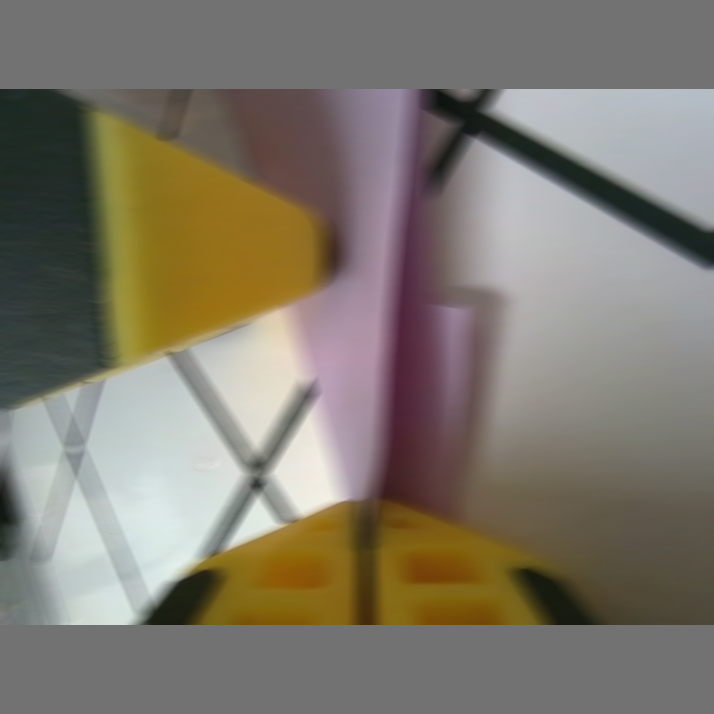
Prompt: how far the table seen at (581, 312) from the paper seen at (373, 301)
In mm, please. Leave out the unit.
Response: 38

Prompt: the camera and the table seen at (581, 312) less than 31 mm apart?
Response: no

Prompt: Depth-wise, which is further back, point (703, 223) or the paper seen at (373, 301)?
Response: paper seen at (373, 301)

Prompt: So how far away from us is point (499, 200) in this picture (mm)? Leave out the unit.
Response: 77

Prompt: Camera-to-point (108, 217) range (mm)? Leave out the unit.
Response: 60

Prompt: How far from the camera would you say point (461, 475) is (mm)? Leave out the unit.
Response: 85

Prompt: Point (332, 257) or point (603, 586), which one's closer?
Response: point (603, 586)

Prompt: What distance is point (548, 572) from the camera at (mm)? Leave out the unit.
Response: 63

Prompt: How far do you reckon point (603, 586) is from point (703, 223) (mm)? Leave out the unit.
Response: 56

